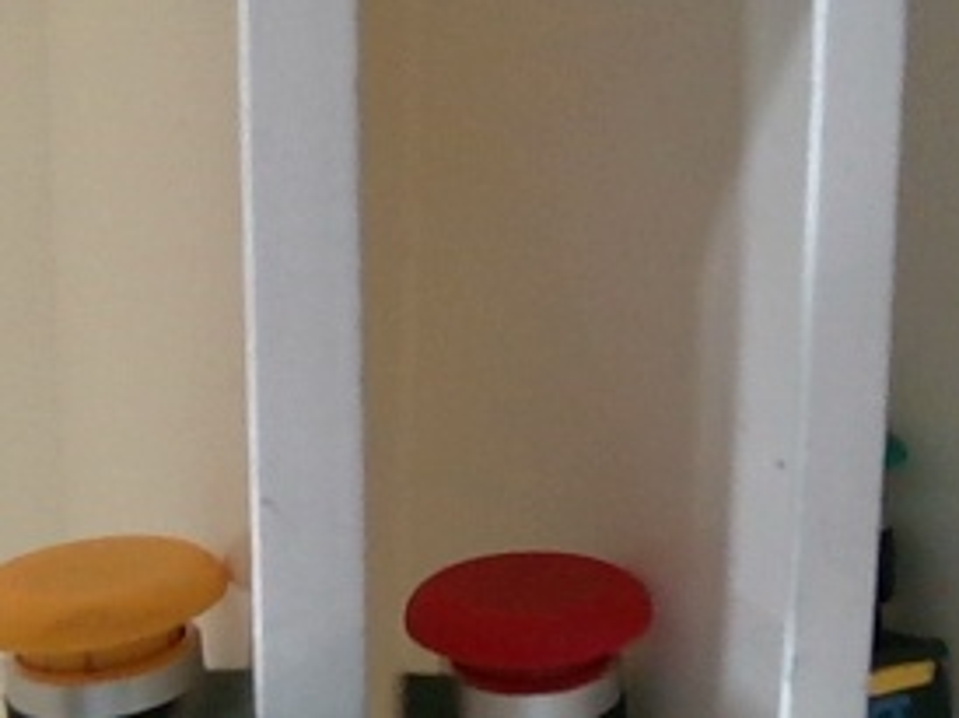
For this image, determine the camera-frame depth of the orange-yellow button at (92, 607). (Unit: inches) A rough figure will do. 7 inches.
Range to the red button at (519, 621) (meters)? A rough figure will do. 0.21 meters.
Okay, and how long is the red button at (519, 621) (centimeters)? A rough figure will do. 4 centimeters.
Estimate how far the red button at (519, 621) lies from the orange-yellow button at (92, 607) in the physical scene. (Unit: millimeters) 66 millimeters.
